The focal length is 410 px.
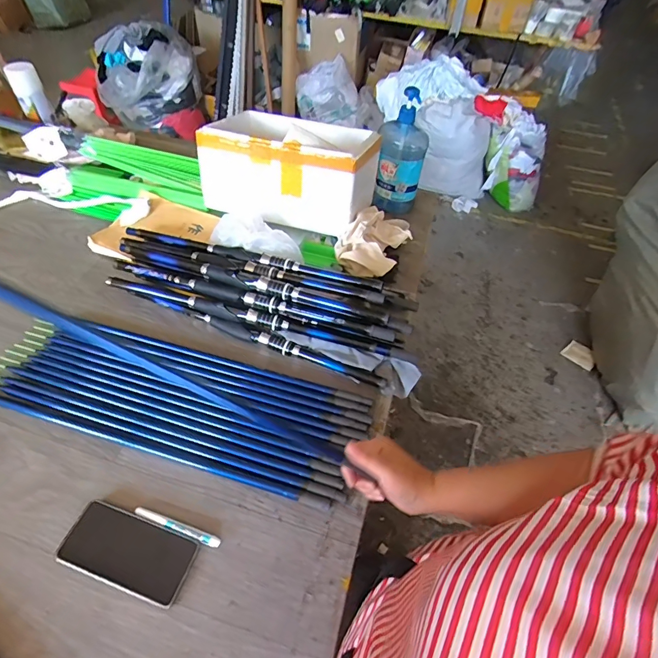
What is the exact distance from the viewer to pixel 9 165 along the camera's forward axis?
101.6 centimetres

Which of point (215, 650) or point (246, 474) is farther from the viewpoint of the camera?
point (246, 474)

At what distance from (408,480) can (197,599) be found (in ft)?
0.973

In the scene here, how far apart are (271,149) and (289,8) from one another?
213.3 cm

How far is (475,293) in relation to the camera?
2.047 m

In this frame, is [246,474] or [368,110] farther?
[368,110]

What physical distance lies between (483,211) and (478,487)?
2.512 m

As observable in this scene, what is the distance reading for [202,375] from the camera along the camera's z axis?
26.23 inches

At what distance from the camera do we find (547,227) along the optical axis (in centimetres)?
257.0

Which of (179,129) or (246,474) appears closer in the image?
(246,474)

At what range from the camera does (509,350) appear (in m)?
1.785

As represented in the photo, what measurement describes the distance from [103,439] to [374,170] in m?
0.783

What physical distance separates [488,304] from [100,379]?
5.781 feet

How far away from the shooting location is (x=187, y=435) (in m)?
0.605

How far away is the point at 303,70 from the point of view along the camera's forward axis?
2.505m

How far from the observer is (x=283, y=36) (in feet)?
7.846

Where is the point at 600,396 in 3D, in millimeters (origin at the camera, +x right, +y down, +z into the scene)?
(1085, 271, 1647)

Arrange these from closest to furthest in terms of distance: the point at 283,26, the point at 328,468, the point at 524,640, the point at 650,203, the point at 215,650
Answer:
the point at 524,640 < the point at 215,650 < the point at 328,468 < the point at 650,203 < the point at 283,26

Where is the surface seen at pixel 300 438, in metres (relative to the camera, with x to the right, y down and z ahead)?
(-0.042, 0.162, 0.607)

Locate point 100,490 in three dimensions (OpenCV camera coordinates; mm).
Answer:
(-313, 221, 554)

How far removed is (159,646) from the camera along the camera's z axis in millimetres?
459

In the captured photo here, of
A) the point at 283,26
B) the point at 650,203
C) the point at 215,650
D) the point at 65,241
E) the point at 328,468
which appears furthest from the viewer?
the point at 283,26

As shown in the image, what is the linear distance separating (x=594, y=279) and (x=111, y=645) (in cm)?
252.2
